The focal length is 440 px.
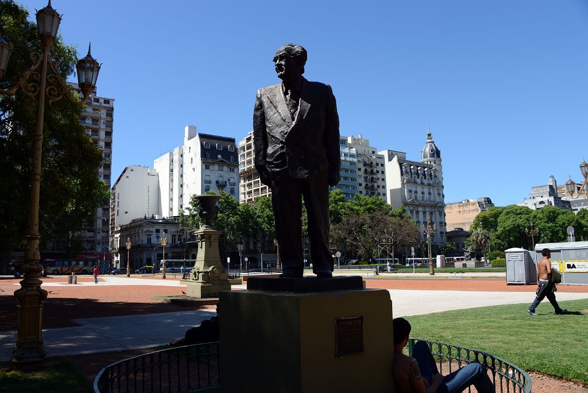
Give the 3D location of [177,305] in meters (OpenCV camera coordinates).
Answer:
(-4.79, 4.46, 18.17)

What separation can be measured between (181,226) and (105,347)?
207 ft

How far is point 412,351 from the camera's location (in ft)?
17.3

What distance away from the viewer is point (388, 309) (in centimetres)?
391

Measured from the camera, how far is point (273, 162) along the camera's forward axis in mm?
4281

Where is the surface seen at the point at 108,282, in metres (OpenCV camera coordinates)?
(-17.53, 8.10, 41.88)

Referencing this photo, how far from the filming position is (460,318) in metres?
11.8

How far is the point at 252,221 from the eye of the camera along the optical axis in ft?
224

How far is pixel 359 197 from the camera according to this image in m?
77.2

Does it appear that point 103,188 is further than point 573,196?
No

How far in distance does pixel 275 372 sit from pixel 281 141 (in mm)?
2042

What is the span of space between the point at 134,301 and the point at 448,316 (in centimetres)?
1424

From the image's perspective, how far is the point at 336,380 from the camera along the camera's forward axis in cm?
347

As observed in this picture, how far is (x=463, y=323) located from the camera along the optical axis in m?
10.8

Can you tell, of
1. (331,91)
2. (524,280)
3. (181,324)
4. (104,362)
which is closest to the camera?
(331,91)

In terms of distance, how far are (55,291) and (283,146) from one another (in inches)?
1120

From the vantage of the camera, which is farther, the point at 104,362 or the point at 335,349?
the point at 104,362

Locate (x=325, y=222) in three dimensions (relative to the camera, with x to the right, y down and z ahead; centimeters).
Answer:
(31, 26, 435)

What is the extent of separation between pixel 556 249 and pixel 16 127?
2592cm

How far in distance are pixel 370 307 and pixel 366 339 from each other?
0.27 metres

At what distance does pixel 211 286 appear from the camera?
752 inches

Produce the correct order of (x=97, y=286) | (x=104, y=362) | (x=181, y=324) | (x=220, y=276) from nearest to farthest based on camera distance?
(x=104, y=362)
(x=181, y=324)
(x=220, y=276)
(x=97, y=286)

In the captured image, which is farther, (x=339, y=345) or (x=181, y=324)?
(x=181, y=324)
